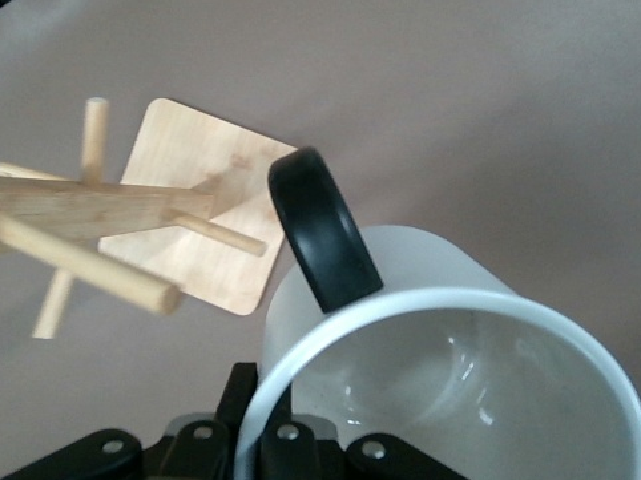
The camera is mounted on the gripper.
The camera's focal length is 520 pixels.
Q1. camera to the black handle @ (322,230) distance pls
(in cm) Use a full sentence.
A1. Measured from the camera, the black handle @ (322,230) is 11.5 cm away.

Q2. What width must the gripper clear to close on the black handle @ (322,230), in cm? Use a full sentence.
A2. The breadth of the black handle @ (322,230) is about 1.5 cm.

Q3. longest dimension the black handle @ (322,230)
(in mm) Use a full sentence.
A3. The estimate for the length of the black handle @ (322,230) is 37 mm.

